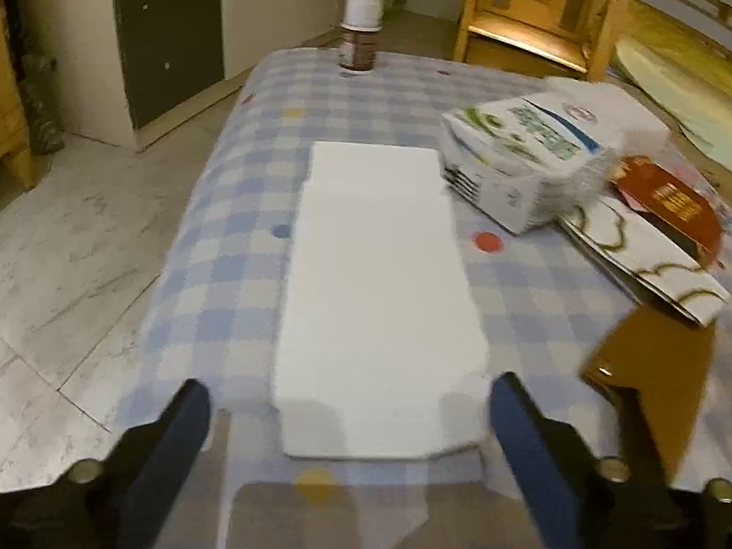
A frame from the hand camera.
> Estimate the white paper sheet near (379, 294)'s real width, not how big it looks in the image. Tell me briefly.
The white paper sheet near (379, 294): about 7.9 centimetres.
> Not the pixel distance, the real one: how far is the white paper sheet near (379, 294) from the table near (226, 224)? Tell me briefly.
It comes to 8.2 centimetres.
